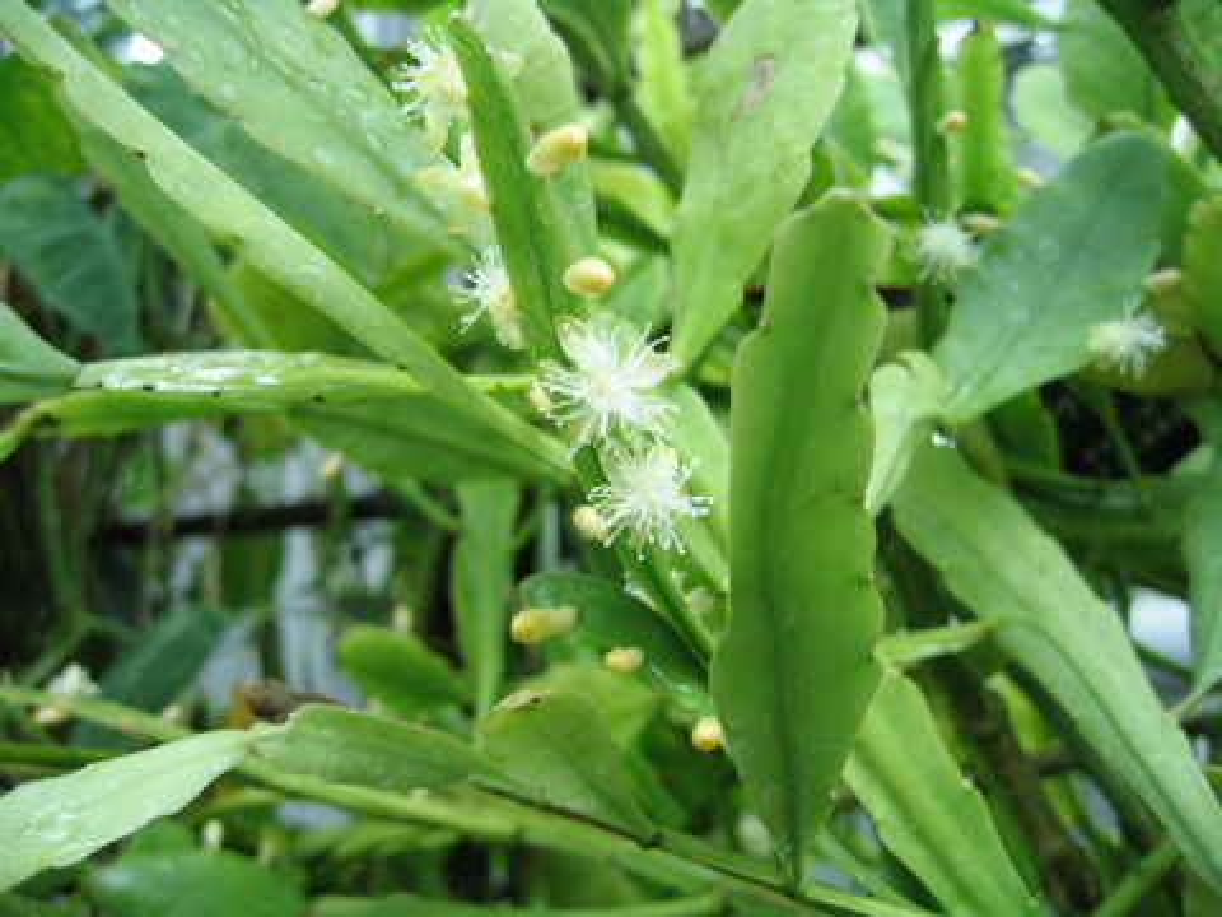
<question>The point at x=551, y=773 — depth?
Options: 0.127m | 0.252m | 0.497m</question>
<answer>0.252m</answer>
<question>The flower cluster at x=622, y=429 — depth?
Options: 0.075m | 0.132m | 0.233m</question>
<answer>0.233m</answer>
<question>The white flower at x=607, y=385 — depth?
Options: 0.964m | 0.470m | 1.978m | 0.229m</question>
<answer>0.229m</answer>
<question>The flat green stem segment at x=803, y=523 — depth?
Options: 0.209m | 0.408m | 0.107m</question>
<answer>0.209m</answer>
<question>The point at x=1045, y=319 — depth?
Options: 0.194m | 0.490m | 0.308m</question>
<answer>0.308m</answer>
